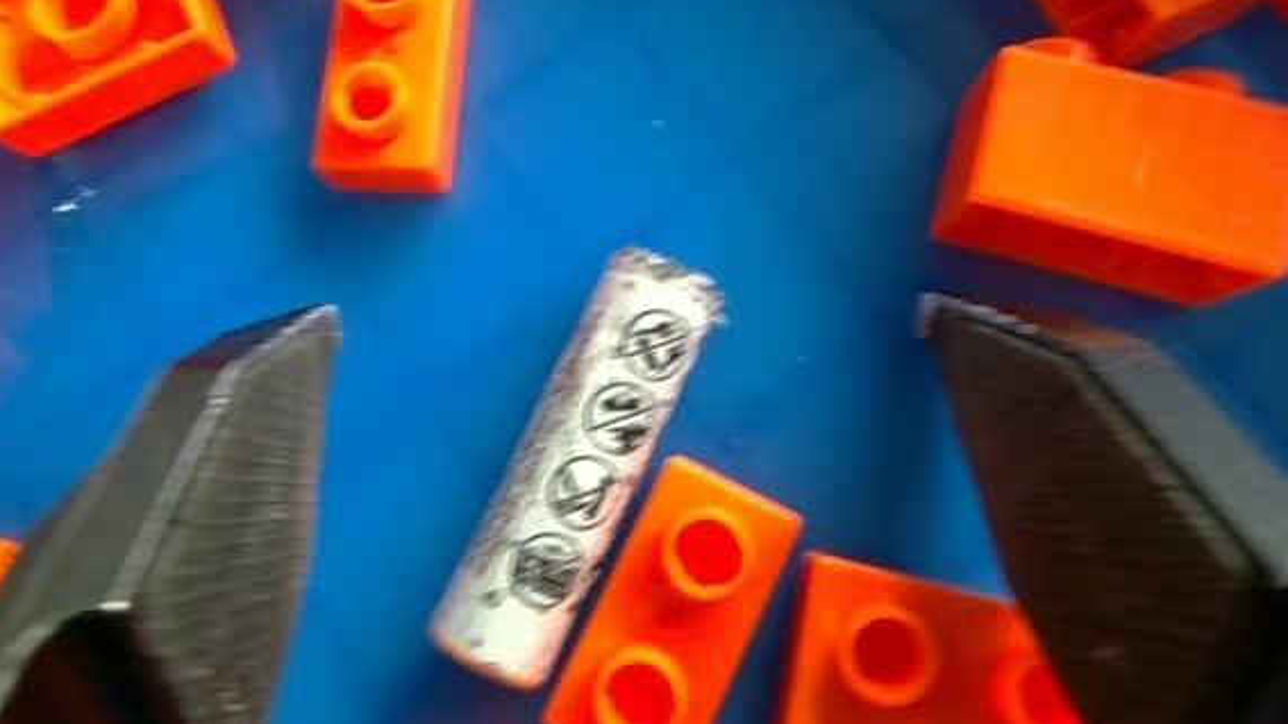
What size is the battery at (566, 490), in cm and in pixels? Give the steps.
Physical span ≈ 5.0 cm
Endpoints: (478, 672), (677, 265)
Apparent span = √((677 − 478)² + (672 − 265)²) = 453 px
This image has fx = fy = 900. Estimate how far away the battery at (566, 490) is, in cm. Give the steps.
Depth = focal length × physical span ÷ apparent span = 900 × 5.0 ÷ 453 = 9.9 cm
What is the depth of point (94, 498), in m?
0.06
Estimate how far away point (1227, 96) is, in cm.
9.7
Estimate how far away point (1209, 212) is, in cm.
9.4
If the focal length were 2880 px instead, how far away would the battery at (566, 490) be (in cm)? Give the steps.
Depth = focal length × physical span ÷ apparent span = 2880 × 5.0 ÷ 453 = 31.8 cm
